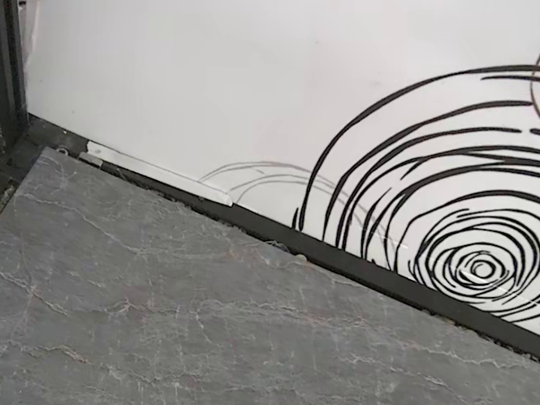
- depth to the point at column 51, row 321 (metres): 0.361
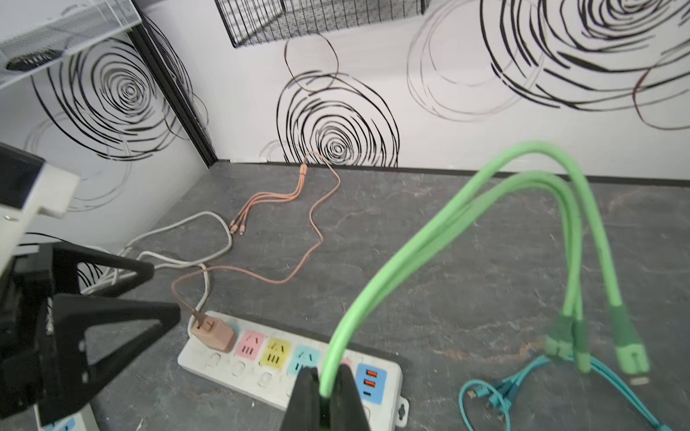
- depth to the point at column 49, row 264 (metres): 0.197
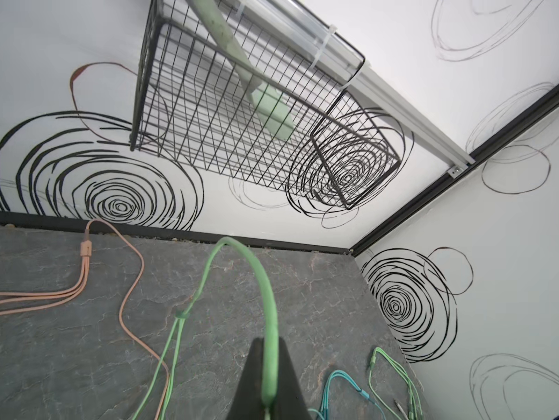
- depth to the point at column 69, row 232 (metres): 0.379
